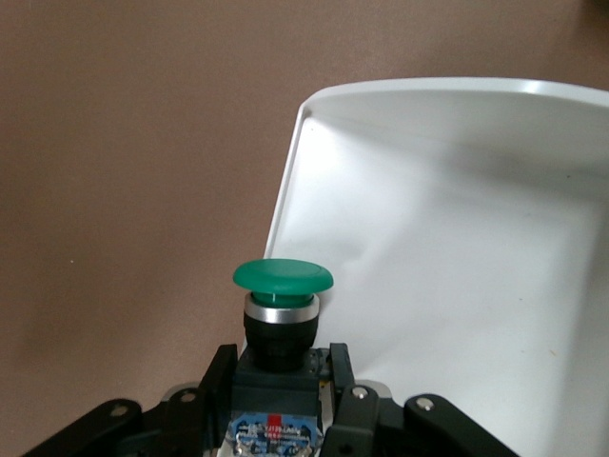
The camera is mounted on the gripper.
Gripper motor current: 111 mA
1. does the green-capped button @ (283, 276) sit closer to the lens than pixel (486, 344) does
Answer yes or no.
yes
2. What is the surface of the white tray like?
It is smooth and plain, with a few tiny specks.
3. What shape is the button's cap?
A round mushroom-like dome
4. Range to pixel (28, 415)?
Around 26.3 cm.
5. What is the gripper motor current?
111 mA
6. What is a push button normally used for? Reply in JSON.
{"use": "pressing to trigger or switch something"}
